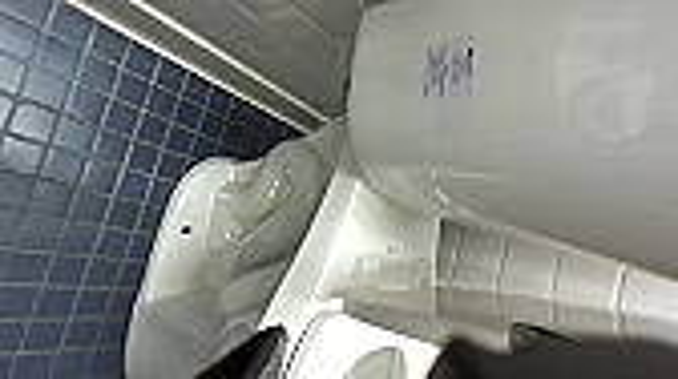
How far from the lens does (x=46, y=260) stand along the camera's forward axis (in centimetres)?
53.4

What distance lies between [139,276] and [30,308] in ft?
0.495

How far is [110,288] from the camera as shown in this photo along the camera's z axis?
604 mm

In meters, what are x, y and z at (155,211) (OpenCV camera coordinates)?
(-0.315, 0.021, 0.639)

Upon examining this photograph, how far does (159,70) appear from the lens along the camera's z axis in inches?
24.09

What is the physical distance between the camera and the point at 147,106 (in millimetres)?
608

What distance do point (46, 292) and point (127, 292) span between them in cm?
11.4

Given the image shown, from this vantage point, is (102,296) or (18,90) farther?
(102,296)

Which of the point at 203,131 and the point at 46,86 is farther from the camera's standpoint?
the point at 203,131

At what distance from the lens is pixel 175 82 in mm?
636

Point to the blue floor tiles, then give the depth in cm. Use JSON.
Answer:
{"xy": [70, 191], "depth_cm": 54.5}

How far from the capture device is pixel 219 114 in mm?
705

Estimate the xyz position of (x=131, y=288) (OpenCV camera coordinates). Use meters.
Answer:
(-0.352, 0.154, 0.627)

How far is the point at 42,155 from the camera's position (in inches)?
20.22

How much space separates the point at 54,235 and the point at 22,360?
0.633ft

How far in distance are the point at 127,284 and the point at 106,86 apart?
12.92 inches

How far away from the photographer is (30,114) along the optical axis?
0.498 metres

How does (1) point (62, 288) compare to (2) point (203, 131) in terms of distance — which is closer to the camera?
(1) point (62, 288)
